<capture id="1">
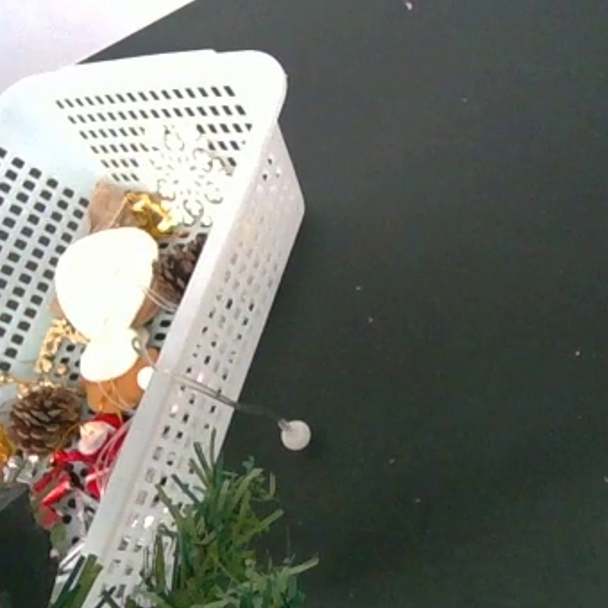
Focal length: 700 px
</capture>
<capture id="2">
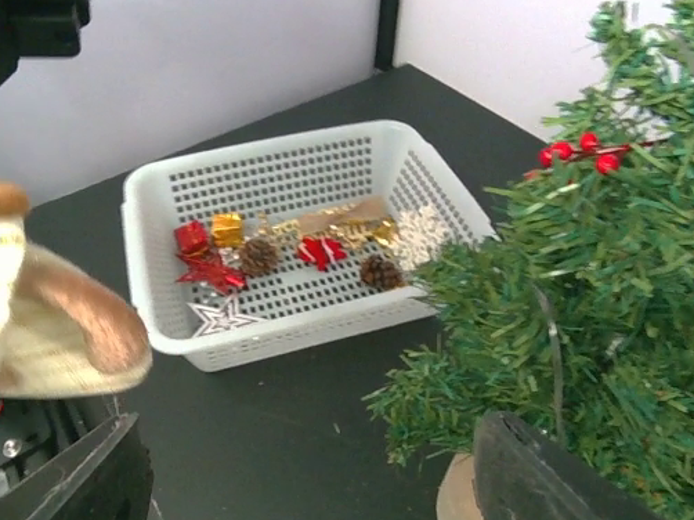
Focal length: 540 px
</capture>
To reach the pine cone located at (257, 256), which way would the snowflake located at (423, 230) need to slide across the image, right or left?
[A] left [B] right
[A]
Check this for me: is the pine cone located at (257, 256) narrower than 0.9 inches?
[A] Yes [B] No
[B]
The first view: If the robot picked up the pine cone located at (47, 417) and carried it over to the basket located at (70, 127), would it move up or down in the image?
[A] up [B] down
[A]
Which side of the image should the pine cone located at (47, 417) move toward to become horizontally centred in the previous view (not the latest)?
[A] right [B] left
[A]
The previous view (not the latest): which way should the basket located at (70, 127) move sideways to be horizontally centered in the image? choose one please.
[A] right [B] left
[A]
